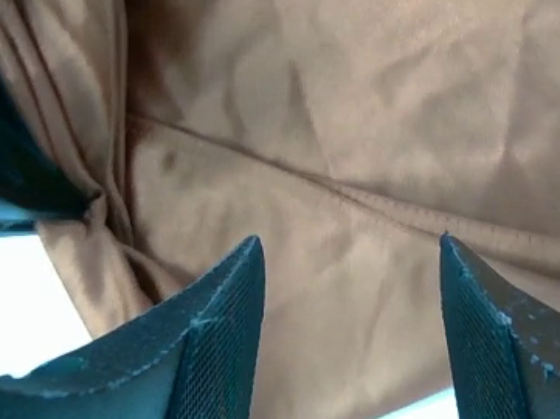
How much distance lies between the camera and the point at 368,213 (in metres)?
0.22

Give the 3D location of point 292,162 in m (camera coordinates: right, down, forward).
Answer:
(0.005, -0.018, 0.227)

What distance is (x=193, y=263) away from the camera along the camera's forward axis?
0.25 meters

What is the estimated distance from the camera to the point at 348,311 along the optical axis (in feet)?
0.75

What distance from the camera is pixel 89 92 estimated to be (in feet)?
0.84

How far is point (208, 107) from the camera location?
0.774 feet

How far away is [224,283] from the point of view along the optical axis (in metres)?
0.12

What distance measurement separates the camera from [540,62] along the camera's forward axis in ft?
0.61

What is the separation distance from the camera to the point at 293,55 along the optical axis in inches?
8.65

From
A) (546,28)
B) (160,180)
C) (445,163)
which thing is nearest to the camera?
(546,28)

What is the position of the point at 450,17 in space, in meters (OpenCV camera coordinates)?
(0.057, -0.065, 0.196)

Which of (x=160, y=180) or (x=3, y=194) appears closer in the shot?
(x=3, y=194)

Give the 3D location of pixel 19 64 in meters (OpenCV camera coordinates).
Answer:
(-0.108, -0.061, 0.263)

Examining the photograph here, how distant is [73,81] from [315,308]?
13.6 cm

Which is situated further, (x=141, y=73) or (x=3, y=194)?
(x=141, y=73)

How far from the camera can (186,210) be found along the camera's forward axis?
248 mm

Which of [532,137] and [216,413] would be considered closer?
[216,413]

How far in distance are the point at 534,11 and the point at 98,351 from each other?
0.547ft

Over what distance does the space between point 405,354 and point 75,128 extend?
162 millimetres

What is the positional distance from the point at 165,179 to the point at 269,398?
0.10 meters

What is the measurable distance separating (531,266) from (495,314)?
0.381ft

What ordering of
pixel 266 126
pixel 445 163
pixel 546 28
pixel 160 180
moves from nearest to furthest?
pixel 546 28, pixel 445 163, pixel 266 126, pixel 160 180

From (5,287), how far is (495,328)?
0.25m
